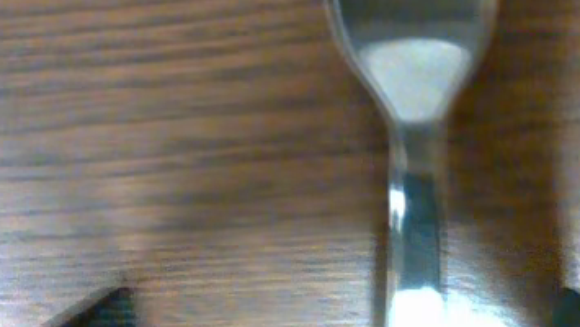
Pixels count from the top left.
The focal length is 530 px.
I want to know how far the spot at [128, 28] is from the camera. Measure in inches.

~3.4 in

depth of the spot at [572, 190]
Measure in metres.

~0.088 m

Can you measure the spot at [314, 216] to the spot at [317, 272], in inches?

~0.4 in

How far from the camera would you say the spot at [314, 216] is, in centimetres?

~9.4 cm

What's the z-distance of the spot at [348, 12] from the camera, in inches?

~3.0 in

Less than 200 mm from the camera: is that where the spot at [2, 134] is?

yep

